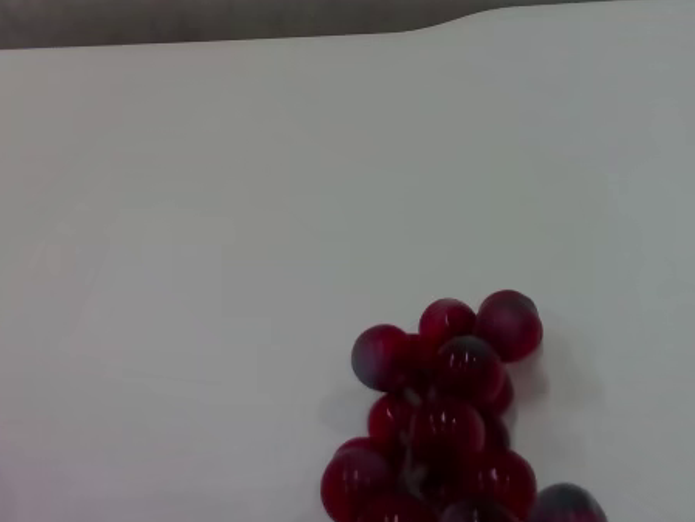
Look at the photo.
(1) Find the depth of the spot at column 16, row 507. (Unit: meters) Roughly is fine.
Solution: 0.26 meters
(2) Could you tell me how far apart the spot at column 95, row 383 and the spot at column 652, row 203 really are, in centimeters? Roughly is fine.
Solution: 20 centimeters
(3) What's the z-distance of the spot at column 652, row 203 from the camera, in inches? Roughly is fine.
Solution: 13 inches
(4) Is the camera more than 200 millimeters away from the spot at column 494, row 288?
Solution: yes
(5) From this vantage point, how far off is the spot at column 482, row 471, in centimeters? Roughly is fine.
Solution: 22 centimeters
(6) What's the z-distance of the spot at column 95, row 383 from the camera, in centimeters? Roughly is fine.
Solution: 29 centimeters
